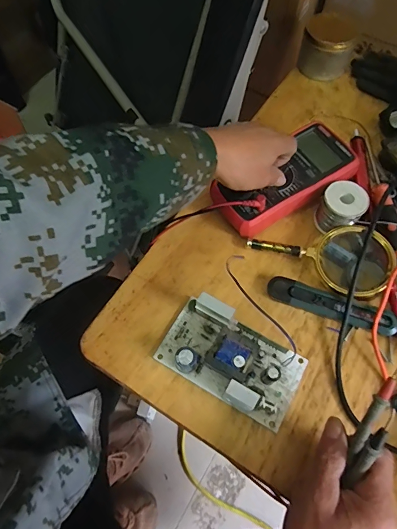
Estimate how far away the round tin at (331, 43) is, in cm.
61.1
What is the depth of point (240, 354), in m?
0.377
